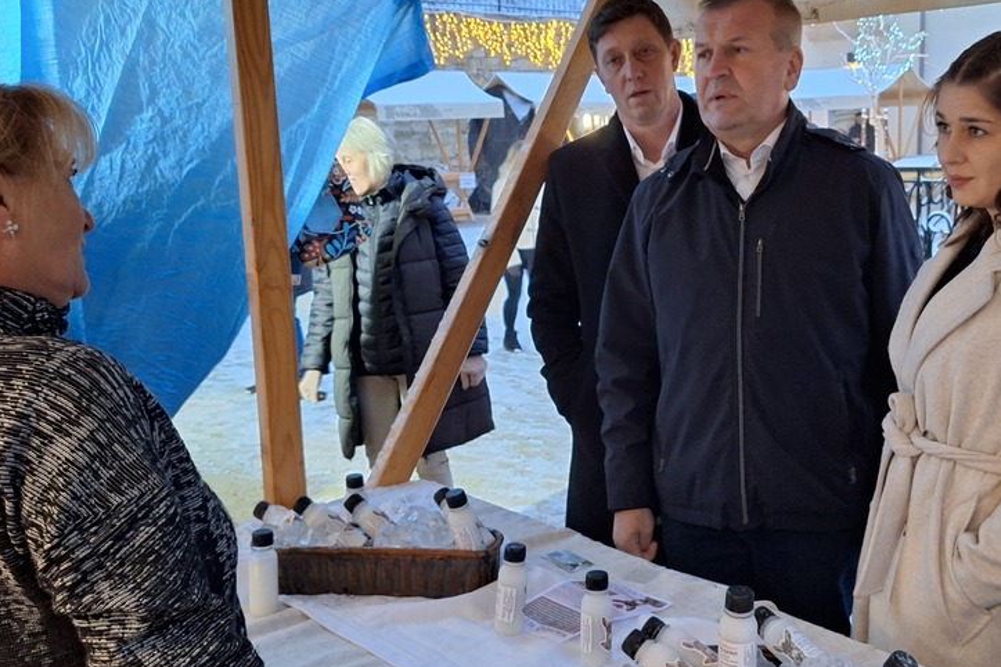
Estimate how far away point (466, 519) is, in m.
1.681
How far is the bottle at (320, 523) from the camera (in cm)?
183.6
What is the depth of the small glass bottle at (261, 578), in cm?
167.5
